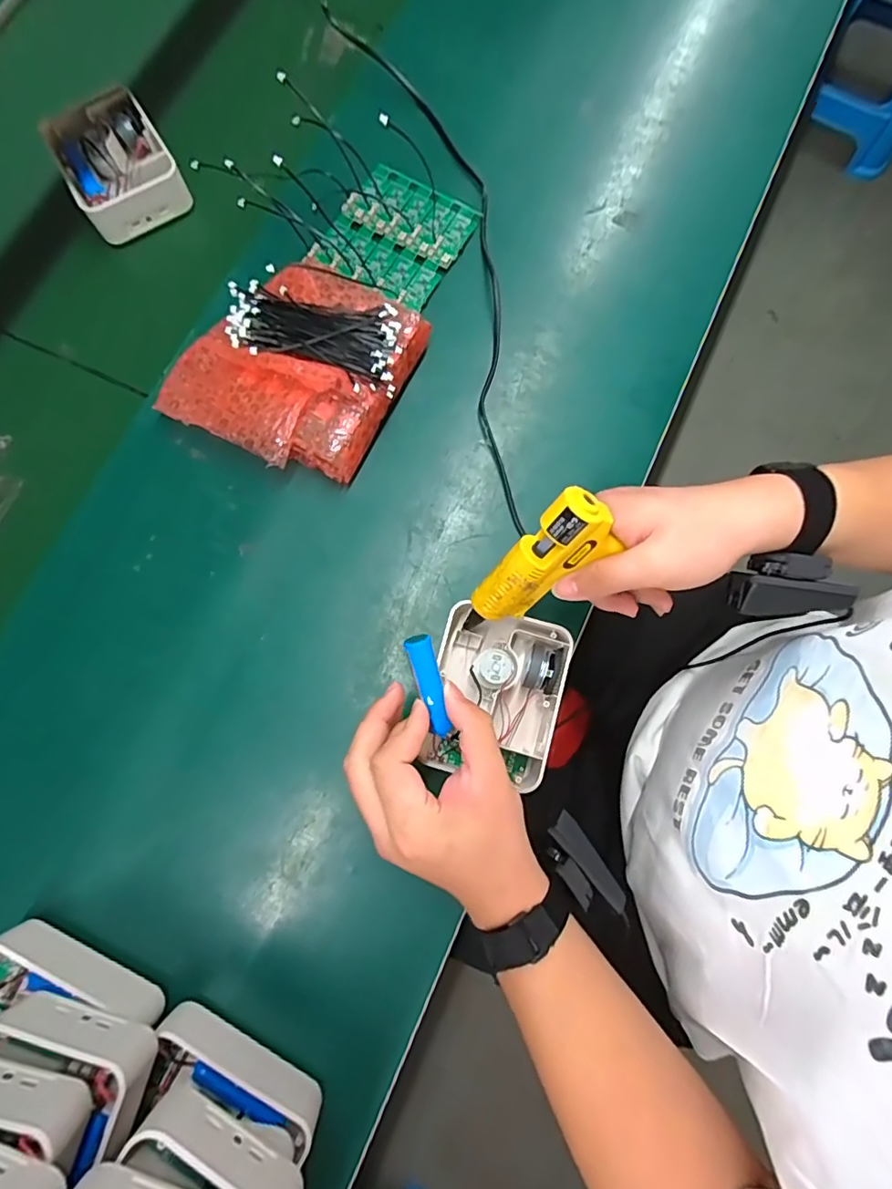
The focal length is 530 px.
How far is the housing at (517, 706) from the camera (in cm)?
41.8
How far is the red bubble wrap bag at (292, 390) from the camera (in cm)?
46.4
